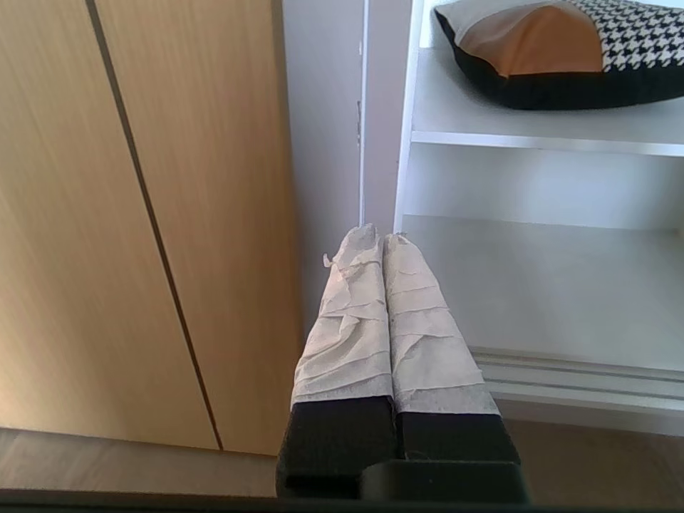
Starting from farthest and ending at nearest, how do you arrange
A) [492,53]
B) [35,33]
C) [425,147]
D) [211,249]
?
[425,147], [492,53], [211,249], [35,33]

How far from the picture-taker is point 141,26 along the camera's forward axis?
39.1cm

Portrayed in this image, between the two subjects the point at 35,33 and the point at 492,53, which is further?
the point at 492,53

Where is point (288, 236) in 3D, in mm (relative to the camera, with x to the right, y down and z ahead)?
(-60, -22, 516)

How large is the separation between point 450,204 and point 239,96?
1001mm

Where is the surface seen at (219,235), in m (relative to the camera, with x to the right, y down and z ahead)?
(-0.139, -0.024, 0.524)

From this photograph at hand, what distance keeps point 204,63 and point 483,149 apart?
96.4 centimetres

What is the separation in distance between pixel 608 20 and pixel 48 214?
33.10 inches

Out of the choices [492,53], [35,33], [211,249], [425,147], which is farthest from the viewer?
[425,147]

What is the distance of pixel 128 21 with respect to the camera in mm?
388

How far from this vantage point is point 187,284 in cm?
57.7

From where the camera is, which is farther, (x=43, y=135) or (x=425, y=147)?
(x=425, y=147)

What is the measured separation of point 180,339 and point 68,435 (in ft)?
1.600

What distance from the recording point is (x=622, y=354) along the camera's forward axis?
977 millimetres

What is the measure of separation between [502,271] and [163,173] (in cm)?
92.1

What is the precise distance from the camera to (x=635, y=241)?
1.276 metres

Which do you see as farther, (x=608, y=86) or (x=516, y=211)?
(x=516, y=211)

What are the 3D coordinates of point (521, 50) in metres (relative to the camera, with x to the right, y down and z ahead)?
(0.274, -0.315, 0.714)

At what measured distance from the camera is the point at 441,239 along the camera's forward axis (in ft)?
4.208

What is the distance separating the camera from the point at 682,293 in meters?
1.114

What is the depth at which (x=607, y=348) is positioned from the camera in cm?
98.7

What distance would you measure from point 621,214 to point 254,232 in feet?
3.849

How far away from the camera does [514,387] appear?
3.018 feet
